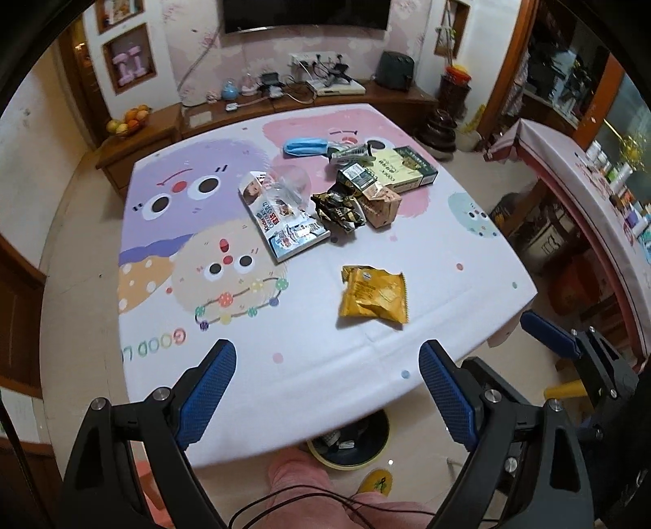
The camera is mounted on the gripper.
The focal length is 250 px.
At which pixel can you see the yellow slipper, and how far away, in cm?
=> (376,482), 63.0 centimeters
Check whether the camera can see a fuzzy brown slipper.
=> Nope.
At which pixel can you see the small brown carton, and how far away, in cm?
=> (381,206), 34.3 centimeters
Locate a desk with one point.
=> (285,334)
Point to a blue face mask.
=> (305,147)
